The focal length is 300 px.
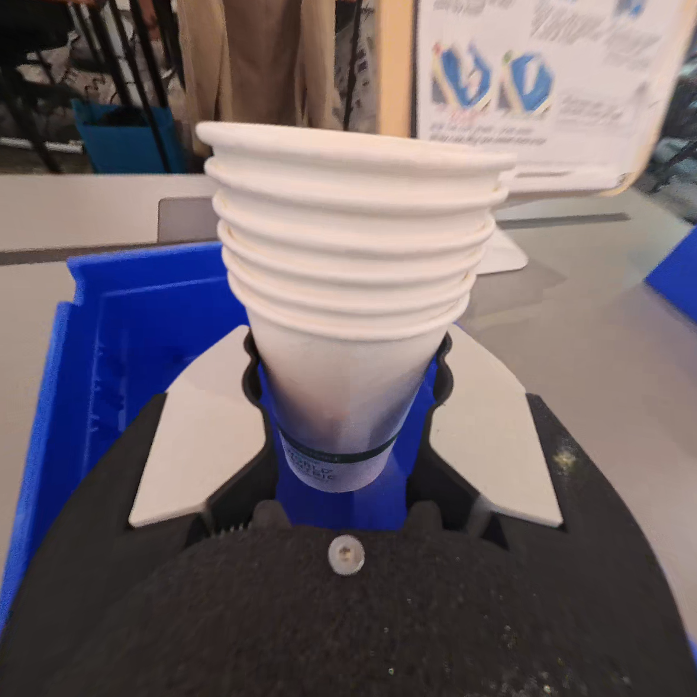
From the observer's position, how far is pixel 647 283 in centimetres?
44.5

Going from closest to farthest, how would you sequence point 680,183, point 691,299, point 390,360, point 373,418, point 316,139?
point 316,139 → point 390,360 → point 373,418 → point 691,299 → point 680,183

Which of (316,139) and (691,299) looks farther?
(691,299)

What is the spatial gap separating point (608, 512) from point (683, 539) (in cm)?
29.7

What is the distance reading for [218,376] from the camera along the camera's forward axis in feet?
0.308

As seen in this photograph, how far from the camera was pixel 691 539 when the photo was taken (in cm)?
23.4

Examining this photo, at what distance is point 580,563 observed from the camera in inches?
2.02

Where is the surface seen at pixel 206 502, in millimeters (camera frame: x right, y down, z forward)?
(-29, 31, 60)

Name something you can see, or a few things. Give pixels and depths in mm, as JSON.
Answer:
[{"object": "blue bin", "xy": [148, 319], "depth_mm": 216}]

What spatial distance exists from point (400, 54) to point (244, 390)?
253 millimetres

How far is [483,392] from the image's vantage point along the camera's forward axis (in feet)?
0.287

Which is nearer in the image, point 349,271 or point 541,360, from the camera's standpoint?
point 349,271

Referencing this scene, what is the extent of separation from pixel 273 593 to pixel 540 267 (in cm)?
50.6

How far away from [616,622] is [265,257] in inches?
3.58

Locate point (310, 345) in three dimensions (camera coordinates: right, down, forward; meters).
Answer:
(-0.011, -0.001, 0.086)

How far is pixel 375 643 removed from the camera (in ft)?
0.133

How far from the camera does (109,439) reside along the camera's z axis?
0.526 feet

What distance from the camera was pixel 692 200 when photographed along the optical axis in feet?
8.962
